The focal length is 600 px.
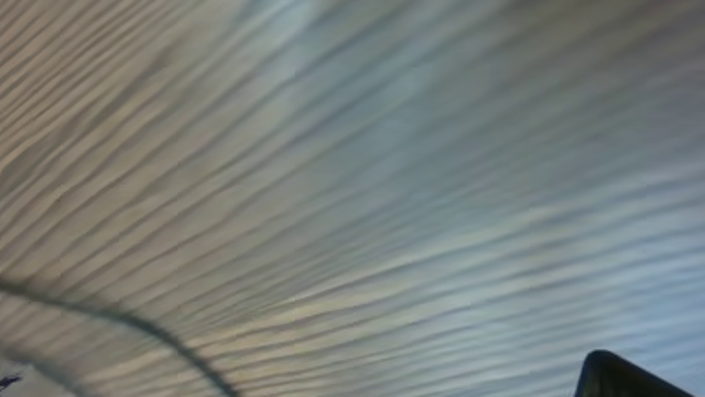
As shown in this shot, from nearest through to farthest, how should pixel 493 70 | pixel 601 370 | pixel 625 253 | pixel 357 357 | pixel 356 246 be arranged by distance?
1. pixel 601 370
2. pixel 493 70
3. pixel 625 253
4. pixel 356 246
5. pixel 357 357

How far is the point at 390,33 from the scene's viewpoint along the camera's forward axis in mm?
202

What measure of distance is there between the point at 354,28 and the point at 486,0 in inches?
1.73

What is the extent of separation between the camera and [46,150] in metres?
0.257

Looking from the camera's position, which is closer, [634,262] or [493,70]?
[493,70]

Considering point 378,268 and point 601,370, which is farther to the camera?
point 378,268

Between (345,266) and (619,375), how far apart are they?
0.167 m

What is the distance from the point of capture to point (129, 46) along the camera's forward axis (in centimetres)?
22.3

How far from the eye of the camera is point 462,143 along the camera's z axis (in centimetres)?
21.7

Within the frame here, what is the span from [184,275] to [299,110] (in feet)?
0.346

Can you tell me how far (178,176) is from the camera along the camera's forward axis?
249mm

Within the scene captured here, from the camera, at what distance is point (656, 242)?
0.726 ft

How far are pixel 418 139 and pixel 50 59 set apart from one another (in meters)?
0.155

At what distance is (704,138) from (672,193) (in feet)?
0.069

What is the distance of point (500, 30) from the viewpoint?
19.5 cm

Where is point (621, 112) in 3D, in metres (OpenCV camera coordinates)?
(0.087, -0.028, 0.201)

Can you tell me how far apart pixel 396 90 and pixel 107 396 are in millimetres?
249

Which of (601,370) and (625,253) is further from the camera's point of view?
(625,253)

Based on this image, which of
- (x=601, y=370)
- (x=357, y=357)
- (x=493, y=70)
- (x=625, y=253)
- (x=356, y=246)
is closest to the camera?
(x=601, y=370)

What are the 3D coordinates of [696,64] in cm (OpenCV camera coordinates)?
(10.4, -4.1, 19.0)

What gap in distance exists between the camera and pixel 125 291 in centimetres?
29.0

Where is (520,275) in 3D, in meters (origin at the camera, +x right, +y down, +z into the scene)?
(0.064, 0.029, 0.238)

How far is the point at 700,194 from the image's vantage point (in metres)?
0.210
